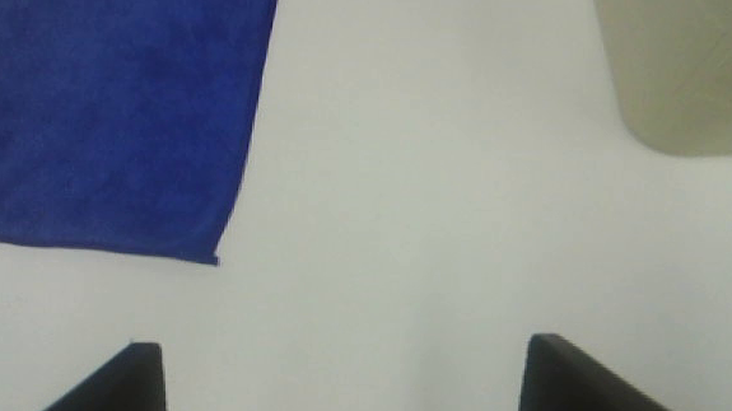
Along the camera's viewing axis, the blue towel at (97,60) is 37 centimetres out.
Aiming the end effector at the blue towel requires, in the camera image, a move up.
The side of the gripper that the blue towel is on is the left.
